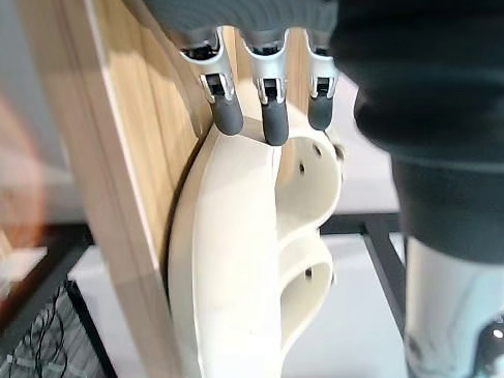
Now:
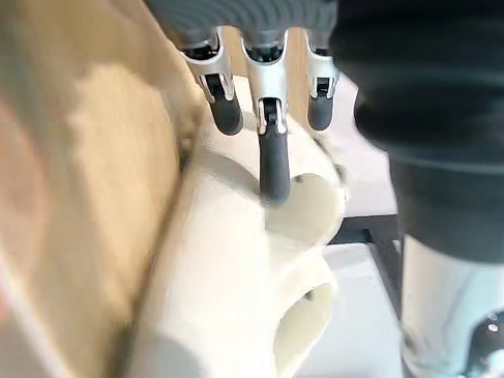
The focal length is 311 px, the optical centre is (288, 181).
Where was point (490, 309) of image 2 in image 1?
on the gripper
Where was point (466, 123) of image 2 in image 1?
on the gripper
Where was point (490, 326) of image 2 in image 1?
on the gripper
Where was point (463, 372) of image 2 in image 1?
on the gripper
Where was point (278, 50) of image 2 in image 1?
on the gripper
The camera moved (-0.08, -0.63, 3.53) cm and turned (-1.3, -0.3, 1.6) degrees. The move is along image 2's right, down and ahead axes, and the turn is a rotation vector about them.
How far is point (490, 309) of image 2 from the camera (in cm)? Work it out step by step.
Same point in image 1: it moves with the camera, so can't triangulate
Depth by eye ≈ 7.3 cm
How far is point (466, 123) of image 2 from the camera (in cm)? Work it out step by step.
Same point in image 1: it moves with the camera, so can't triangulate
Depth by eye ≈ 5.0 cm
